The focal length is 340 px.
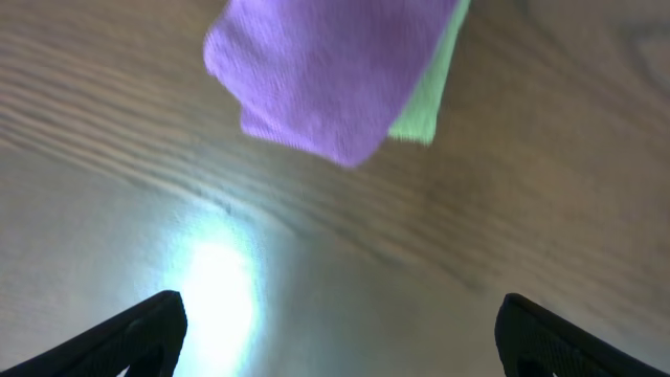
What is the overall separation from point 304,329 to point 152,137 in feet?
0.67

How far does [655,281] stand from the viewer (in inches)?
12.87

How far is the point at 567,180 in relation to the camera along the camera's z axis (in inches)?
11.76

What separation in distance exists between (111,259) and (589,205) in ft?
1.37

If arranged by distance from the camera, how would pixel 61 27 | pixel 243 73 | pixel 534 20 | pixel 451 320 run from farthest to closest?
pixel 451 320 → pixel 534 20 → pixel 61 27 → pixel 243 73

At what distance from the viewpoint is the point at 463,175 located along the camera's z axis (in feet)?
0.95

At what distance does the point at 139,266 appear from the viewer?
0.28 meters

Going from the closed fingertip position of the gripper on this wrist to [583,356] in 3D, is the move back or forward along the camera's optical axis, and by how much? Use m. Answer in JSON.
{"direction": "back", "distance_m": 0.033}

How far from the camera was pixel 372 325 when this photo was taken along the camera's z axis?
31.0 centimetres

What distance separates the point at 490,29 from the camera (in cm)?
26.8

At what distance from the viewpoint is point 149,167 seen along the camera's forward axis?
26.5cm

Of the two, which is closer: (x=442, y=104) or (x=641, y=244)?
(x=442, y=104)

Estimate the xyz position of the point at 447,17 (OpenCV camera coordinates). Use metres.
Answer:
(0.070, -0.109, 0.215)

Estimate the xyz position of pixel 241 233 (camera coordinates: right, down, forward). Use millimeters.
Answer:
(-80, 36, 282)

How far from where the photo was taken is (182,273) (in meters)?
0.28

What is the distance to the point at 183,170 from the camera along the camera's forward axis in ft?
0.88

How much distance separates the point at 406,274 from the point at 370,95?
0.16m

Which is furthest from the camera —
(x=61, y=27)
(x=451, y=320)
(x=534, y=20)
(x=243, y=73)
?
(x=451, y=320)

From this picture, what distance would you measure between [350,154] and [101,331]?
190 mm

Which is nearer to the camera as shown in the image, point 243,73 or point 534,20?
point 243,73

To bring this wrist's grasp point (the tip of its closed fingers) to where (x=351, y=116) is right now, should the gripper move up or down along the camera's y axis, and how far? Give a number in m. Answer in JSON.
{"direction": "up", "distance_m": 0.083}

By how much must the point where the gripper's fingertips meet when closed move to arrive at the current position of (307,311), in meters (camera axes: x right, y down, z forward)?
(-0.026, 0.075, 0.206)

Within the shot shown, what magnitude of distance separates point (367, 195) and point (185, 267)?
0.16 meters

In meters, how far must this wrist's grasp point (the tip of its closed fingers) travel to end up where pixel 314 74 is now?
0.16

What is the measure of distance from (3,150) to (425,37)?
12.49 inches

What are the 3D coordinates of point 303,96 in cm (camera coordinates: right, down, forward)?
(-2.2, -5.8, 21.3)

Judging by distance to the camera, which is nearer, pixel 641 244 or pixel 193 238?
pixel 193 238
